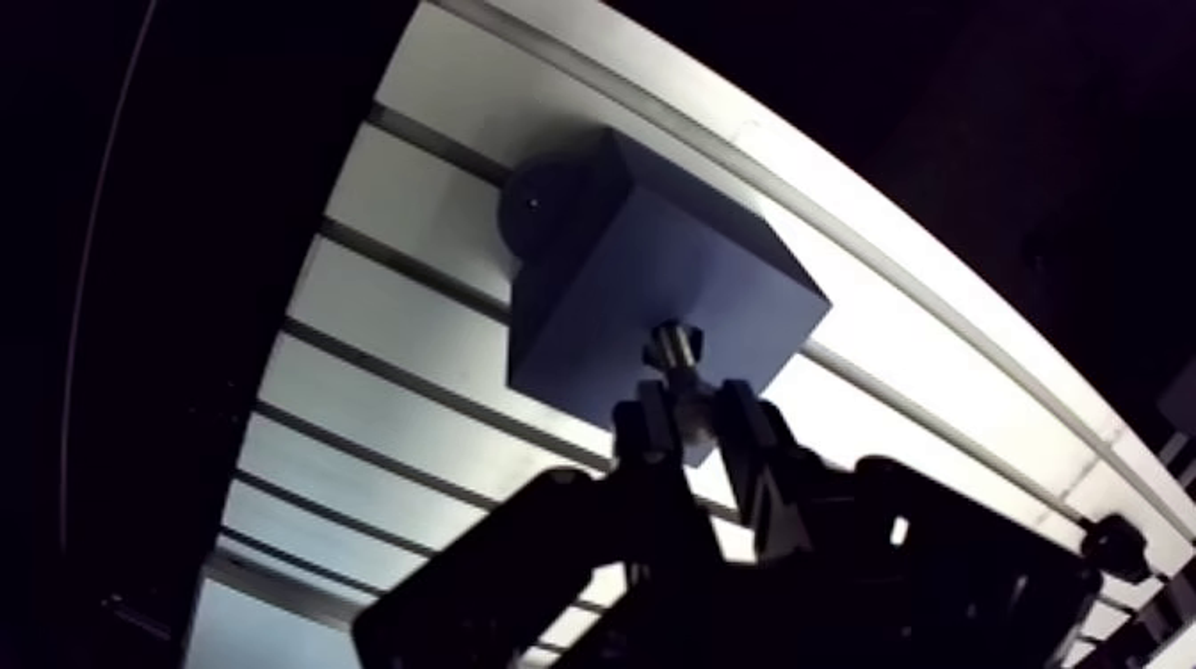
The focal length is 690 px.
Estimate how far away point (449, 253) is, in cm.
26.1
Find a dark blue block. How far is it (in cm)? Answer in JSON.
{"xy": [645, 251], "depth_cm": 18.9}
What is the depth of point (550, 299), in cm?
20.5
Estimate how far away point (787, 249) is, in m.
0.228
